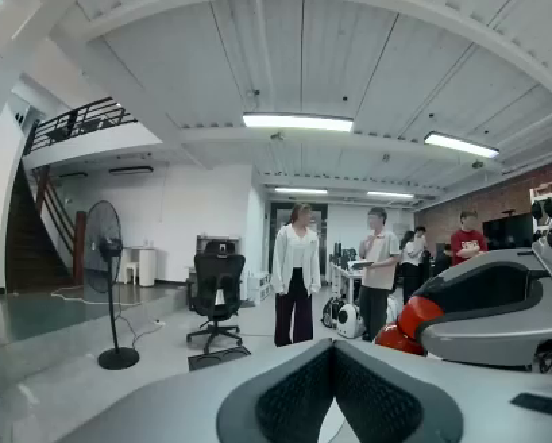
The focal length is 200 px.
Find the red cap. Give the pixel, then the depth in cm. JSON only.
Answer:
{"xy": [417, 320], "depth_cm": 10.4}

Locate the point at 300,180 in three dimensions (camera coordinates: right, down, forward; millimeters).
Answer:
(546, -974, 4765)

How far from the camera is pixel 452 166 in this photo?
3.052 metres

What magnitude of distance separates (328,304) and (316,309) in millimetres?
836

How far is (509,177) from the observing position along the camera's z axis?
2190 millimetres

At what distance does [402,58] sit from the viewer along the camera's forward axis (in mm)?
1388

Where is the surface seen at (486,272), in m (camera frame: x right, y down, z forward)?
(0.165, 0.040, 0.103)

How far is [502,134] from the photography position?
5.605ft

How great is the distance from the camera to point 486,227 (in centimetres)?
251.1

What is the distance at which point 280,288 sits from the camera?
1778 millimetres

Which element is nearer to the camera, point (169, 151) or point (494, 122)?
point (494, 122)

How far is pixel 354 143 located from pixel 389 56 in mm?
1431

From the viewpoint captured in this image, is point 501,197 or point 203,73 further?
point 501,197

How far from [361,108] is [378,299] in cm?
232.8

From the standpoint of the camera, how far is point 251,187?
4299 mm

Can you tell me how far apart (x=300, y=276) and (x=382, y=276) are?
0.873m

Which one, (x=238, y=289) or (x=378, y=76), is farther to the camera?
(x=238, y=289)

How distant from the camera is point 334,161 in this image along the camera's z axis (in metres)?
3.830
